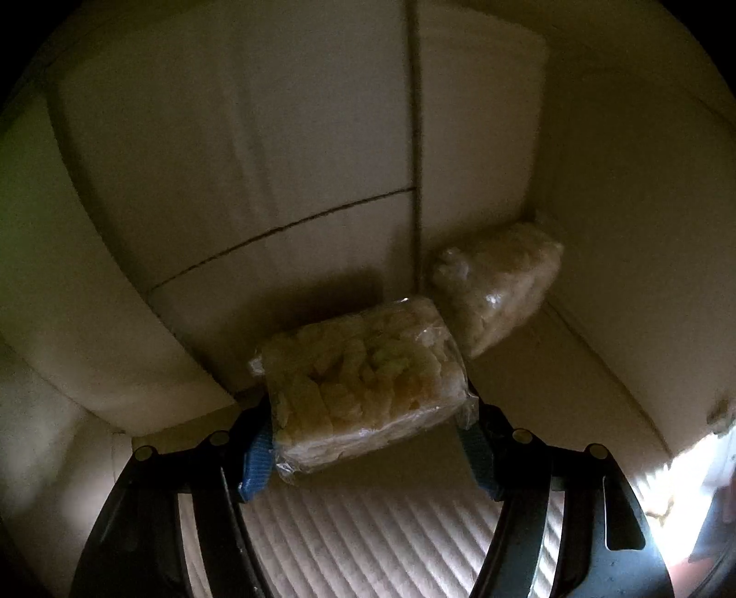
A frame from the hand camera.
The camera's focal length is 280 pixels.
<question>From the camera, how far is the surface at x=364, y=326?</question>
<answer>0.10 m.</answer>
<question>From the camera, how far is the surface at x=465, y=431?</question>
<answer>0.08 m.</answer>
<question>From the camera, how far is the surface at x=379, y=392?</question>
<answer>0.09 m.</answer>
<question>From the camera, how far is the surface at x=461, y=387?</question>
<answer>0.09 m.</answer>
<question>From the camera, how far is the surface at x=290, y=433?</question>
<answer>0.08 m.</answer>
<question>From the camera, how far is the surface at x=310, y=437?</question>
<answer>0.08 m.</answer>
